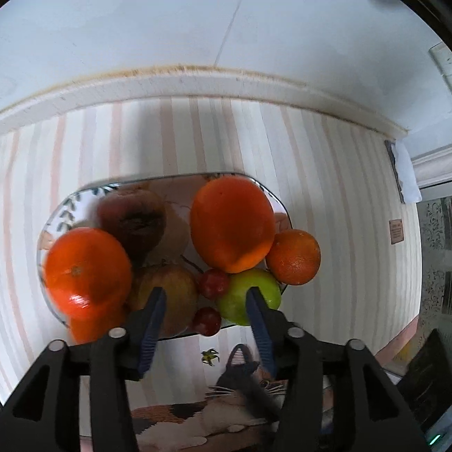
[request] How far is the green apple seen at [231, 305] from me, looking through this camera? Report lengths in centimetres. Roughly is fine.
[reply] 18 centimetres
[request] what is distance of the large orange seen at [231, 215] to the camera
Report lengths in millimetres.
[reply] 158 millimetres
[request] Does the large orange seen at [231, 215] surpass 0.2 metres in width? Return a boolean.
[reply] false
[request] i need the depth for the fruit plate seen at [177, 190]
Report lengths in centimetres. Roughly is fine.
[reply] 21 centimetres
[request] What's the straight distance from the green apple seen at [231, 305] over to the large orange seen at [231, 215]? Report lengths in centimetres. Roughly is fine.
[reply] 8 centimetres
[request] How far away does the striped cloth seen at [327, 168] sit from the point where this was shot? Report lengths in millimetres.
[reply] 276 millimetres
